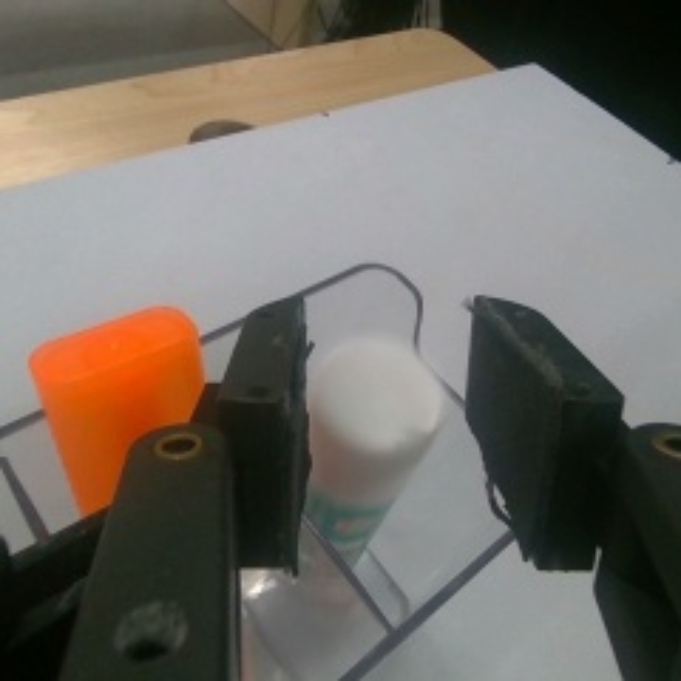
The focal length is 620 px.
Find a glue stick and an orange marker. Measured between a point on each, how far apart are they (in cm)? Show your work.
Glue stick: at (373, 395), depth ≈ 9.7 cm
Orange marker: at (120, 373), depth ≈ 9.2 cm
Gap in the image plane ≈ 3.8 cm
Depth gap = 9.7 - 9.2 = 0.5 cm
Straight-line distance = √(gap in the image plane² + depth gap²) = √(3.8² + 0.5²) = 3.8 cm
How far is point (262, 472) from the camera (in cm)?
7.6
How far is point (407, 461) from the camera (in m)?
0.096
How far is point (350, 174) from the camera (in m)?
0.331
